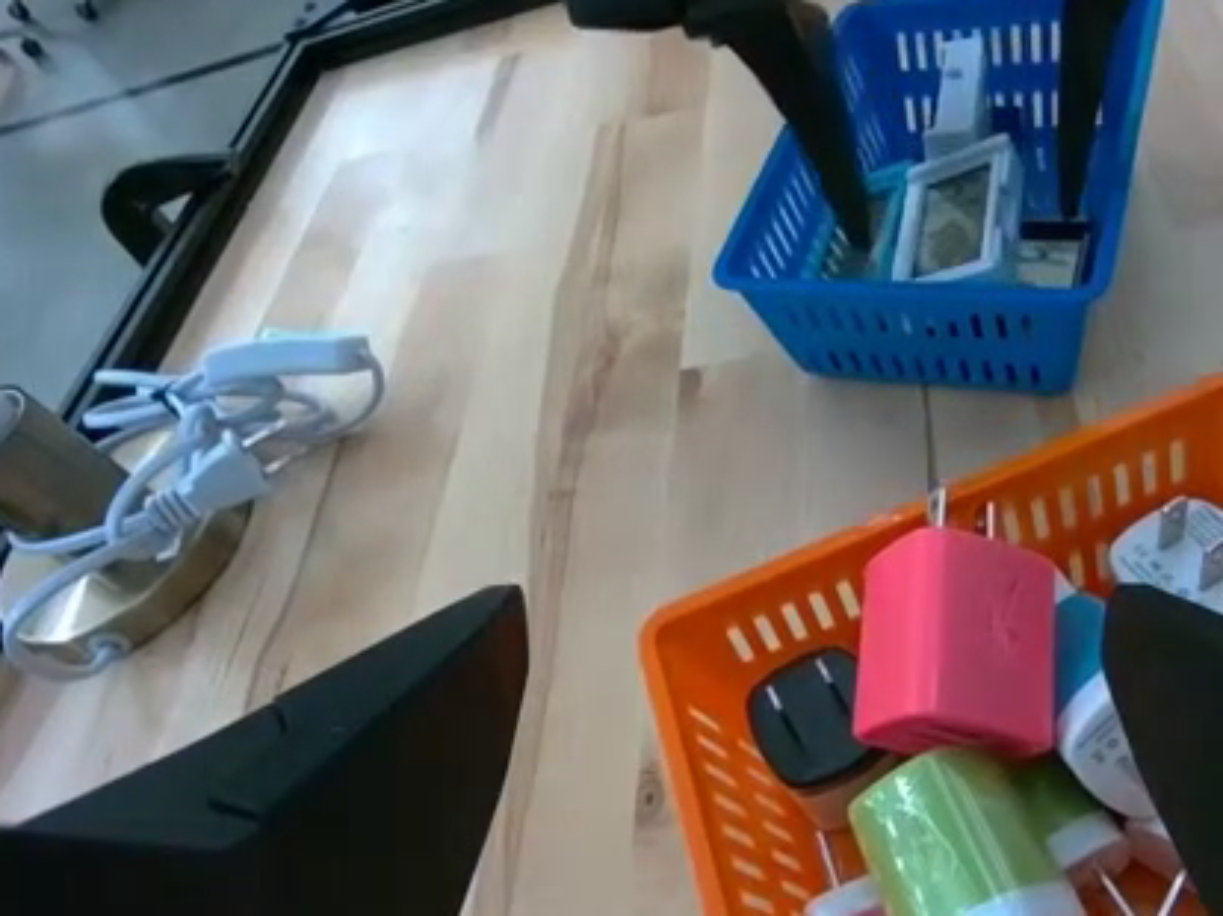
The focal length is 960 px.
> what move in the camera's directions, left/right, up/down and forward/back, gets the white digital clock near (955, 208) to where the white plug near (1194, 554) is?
right: 3.2 centimetres, down: 9.7 centimetres, back: 8.7 centimetres
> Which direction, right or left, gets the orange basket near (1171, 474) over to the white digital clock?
left
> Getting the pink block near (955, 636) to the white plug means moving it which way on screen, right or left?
right
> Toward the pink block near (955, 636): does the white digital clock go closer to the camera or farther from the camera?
closer
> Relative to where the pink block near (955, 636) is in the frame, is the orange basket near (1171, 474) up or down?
up
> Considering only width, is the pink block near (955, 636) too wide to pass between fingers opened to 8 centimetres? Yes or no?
no
